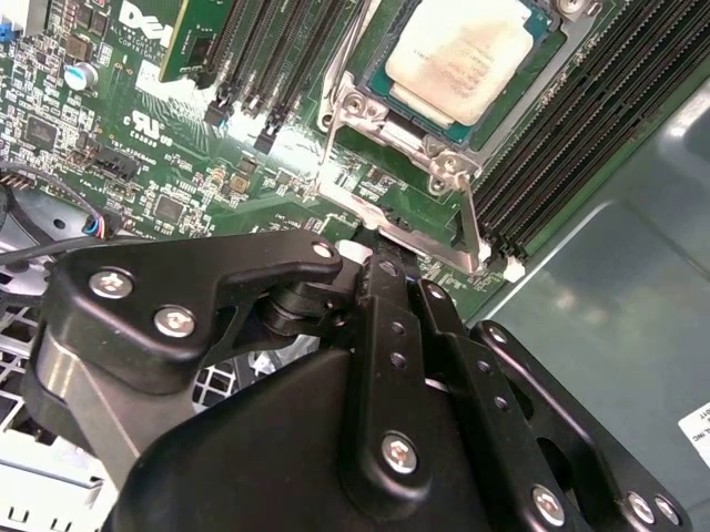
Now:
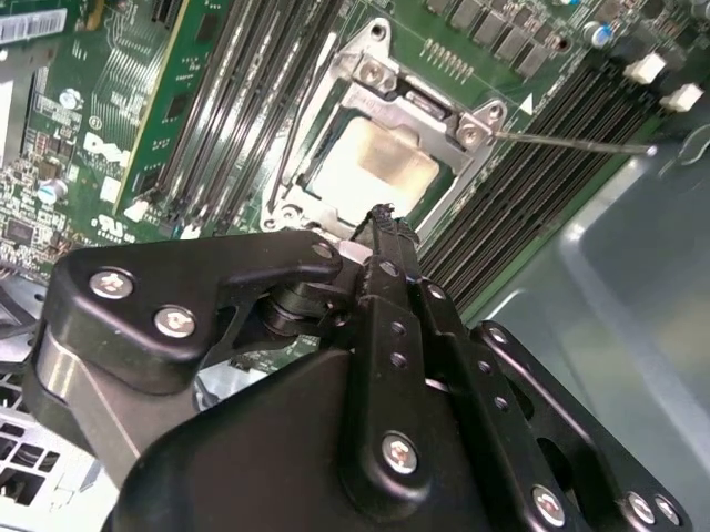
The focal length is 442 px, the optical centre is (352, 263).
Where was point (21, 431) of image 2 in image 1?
hidden
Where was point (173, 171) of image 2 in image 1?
[224, 46]
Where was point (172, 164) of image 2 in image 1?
[223, 36]
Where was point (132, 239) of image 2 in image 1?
[169, 143]
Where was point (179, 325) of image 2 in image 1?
on the gripper
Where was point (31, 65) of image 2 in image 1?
out of view
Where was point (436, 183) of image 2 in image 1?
[525, 65]
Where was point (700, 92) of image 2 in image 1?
out of view
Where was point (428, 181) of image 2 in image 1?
[516, 63]
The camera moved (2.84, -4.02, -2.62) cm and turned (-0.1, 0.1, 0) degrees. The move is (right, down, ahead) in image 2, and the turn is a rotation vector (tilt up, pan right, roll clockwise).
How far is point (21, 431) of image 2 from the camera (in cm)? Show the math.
Same point in image 1: hidden, so can't triangulate
Estimated depth ≈ 23.1 cm
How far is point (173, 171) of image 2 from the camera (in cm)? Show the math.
Same point in image 1: (224, 46)
Lens distortion: small
Corrected for the turn = (224, 46) rotated by (0.1, -0.1, 0) degrees = (223, 45)
Parallax in y = 45 - 171 = -126 px
Pixels from centre = 45 - 263 = -218 px
Depth = (focal length * move down - pixels from centre * move ahead) / parallax = (442 * (-4.02) - (-218) * (-2.62)) / (-126) = (-1776.84 - 571.16) / (-126) = -2348 / (-126) = 18.6 cm
